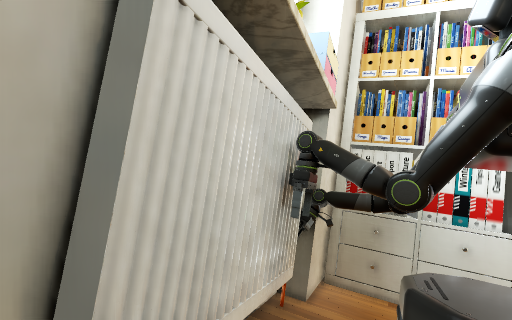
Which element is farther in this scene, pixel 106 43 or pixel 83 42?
pixel 106 43

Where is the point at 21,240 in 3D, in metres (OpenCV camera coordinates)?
(-0.270, 0.093, 0.307)

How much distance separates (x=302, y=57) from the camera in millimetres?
761

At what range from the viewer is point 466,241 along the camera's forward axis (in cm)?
116.4

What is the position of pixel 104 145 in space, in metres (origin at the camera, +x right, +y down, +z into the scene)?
(-0.183, -0.017, 0.321)

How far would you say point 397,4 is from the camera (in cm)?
143.7

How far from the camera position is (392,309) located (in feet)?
3.829

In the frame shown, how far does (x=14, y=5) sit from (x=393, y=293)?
1535mm

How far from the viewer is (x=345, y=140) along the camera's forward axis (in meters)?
1.436

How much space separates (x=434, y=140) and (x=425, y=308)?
0.371 meters

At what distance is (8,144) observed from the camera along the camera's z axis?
11.33 inches

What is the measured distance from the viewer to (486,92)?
50.4 cm

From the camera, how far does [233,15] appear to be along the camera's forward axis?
2.015 feet

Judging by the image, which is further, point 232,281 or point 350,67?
point 350,67

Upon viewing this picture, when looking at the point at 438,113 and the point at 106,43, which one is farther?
the point at 438,113

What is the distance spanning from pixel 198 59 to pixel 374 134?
121.5 cm

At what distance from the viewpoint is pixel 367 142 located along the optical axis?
1390 millimetres

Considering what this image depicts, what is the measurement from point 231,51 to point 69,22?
0.241 meters

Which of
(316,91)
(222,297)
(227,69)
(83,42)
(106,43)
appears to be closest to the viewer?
(83,42)

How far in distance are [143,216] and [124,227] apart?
31 millimetres

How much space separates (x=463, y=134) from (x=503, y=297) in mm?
487

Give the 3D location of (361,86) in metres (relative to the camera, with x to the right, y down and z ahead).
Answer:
(0.600, -0.418, 1.516)

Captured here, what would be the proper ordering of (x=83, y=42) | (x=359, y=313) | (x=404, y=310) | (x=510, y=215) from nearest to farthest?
(x=83, y=42) < (x=404, y=310) < (x=359, y=313) < (x=510, y=215)
